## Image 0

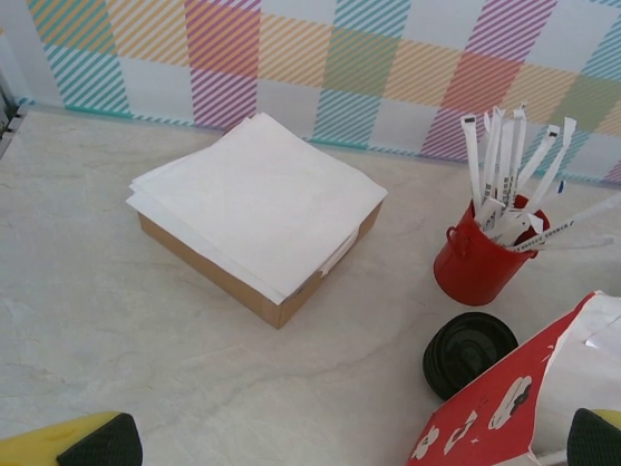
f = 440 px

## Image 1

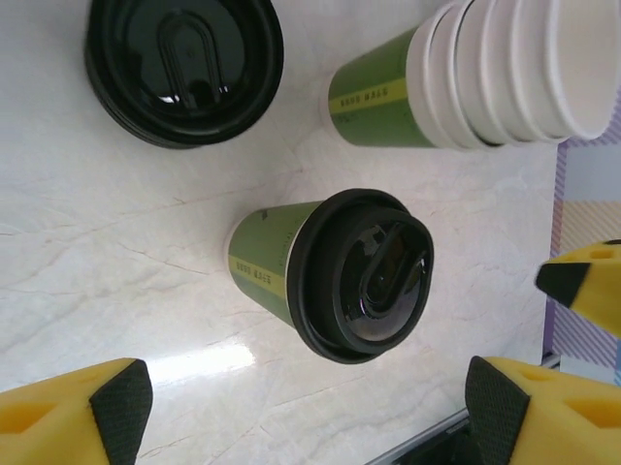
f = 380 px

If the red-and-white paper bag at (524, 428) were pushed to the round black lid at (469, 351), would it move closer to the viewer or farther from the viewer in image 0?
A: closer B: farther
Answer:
B: farther
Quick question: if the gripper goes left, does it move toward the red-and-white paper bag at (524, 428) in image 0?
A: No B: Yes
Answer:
A: No
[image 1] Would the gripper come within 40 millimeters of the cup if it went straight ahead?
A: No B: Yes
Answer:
B: Yes
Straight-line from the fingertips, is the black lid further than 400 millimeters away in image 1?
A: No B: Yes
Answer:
A: No
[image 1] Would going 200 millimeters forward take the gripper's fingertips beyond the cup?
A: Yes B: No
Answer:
A: Yes
